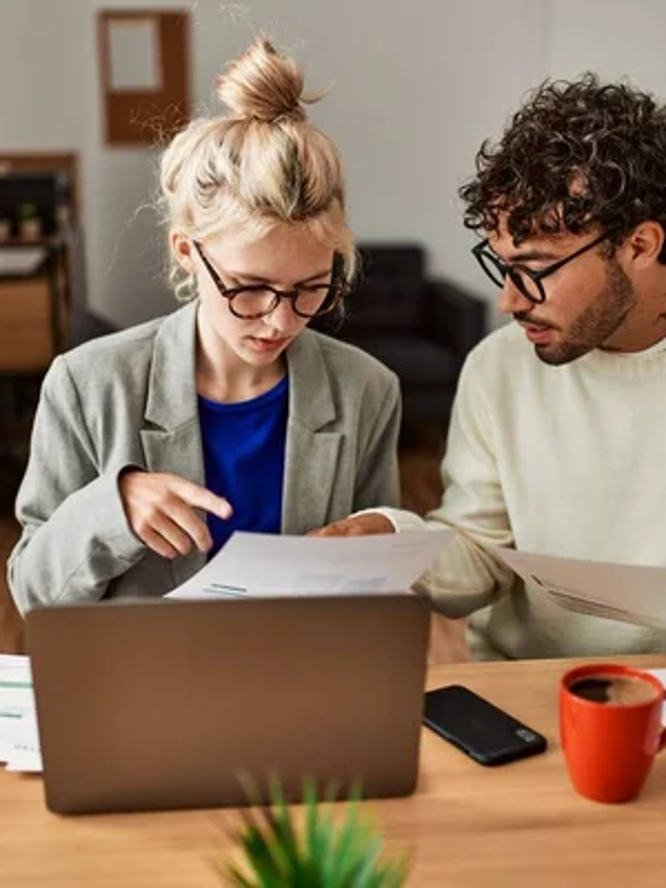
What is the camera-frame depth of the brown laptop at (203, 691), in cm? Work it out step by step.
Edges: (36, 706), (425, 688)
Actual span across the view ≈ 31.3 cm
Span in the image = √((425 − 36)² + (706 − 688)²) = 389 px
Focal length ≈ 1250 px
Distance = focal length × actual span ÷ span in the image = 1250 × 31.3 ÷ 389 = 100.6 cm
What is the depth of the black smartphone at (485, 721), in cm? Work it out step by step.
Edges: (427, 691), (532, 756)
Actual span across the view ≈ 11.6 cm
Span in the image = √((532 − 427)² + (756 − 691)²) = 123 px
Distance = focal length × actual span ÷ span in the image = 1250 × 11.6 ÷ 123 = 117.9 cm
